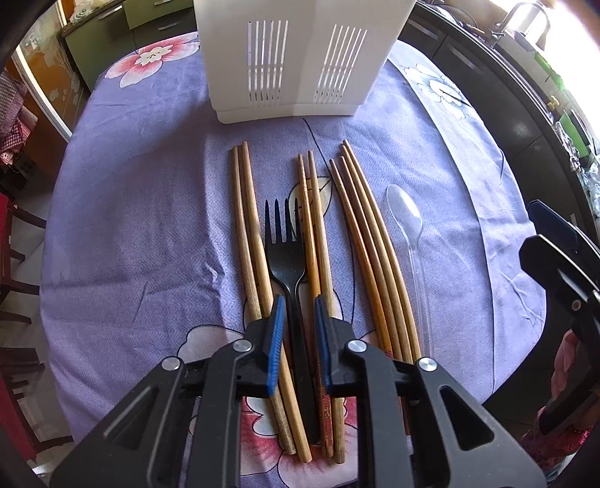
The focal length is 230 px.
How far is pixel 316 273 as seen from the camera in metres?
0.14

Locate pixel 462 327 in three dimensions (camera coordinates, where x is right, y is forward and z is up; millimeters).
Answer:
(139, 150, -69)

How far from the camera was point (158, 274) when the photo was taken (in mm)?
133

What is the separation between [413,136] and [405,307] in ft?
0.56

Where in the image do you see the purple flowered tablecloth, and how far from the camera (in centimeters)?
(131,240), 13.5 centimeters

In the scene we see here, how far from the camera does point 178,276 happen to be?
0.439ft

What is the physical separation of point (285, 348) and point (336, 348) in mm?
62

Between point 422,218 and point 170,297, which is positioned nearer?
point 170,297

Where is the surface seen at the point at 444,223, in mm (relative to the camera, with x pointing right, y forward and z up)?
(129, 173, 20)

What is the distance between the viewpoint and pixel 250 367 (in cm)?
7.0

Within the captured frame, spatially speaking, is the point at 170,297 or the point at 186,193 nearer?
the point at 170,297

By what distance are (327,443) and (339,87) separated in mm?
261

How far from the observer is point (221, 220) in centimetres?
14.8

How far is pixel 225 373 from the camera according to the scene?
63mm

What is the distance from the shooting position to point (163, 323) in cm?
12.5

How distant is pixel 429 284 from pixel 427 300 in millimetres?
12

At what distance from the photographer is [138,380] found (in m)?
0.11

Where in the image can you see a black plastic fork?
(284, 259)

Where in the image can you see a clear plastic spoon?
[409, 225]

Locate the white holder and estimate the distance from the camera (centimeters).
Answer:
(293, 60), 12.0 centimeters
